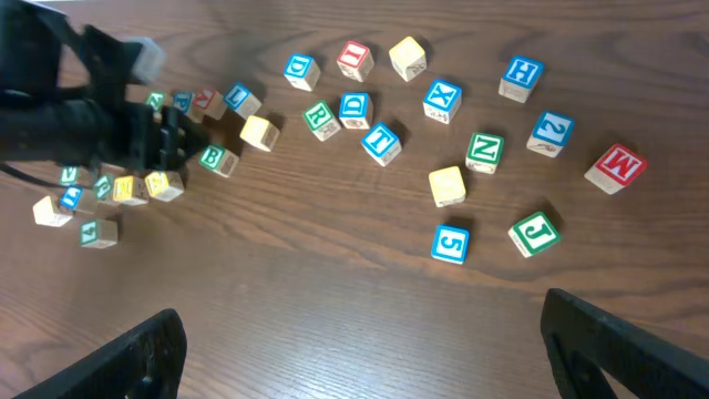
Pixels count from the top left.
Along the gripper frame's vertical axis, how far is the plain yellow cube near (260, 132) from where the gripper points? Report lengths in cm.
3.5 cm down.
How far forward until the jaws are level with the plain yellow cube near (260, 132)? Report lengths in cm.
34.6 cm.
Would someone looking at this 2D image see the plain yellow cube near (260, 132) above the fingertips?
Yes.
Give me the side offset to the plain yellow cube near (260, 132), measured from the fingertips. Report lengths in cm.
10.9 cm to the left.
